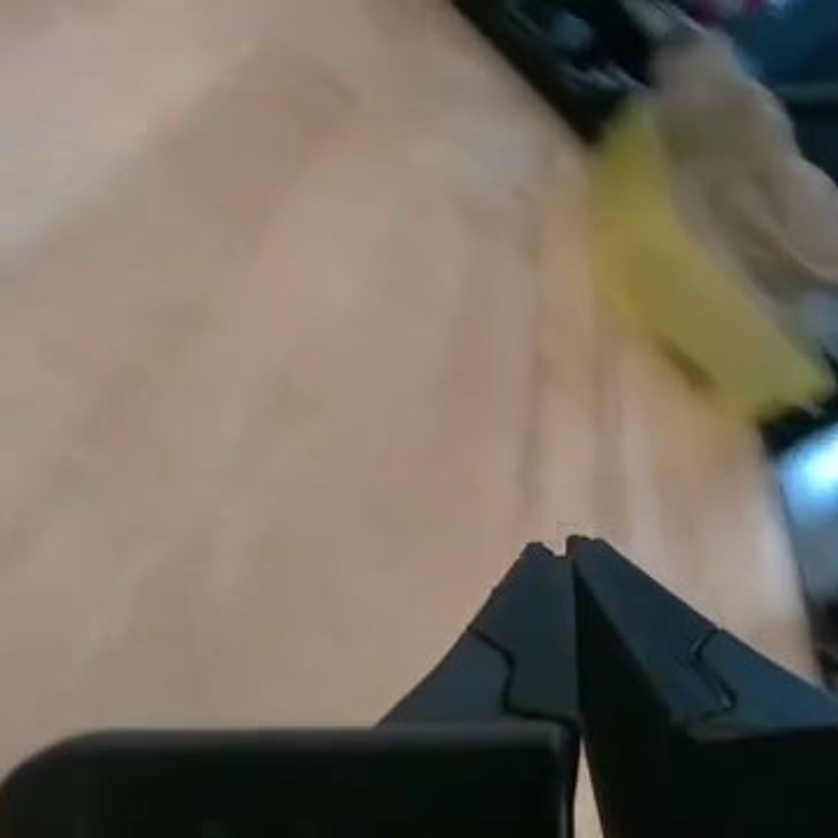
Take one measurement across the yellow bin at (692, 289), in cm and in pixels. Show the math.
Actual size ≈ 24.8 cm
Edges: (598, 160), (772, 417)
Size in the image = √((772 − 598)² + (417 − 160)²) = 310 px
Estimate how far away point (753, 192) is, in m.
0.524
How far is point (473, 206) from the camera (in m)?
0.433
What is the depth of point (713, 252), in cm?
52.7
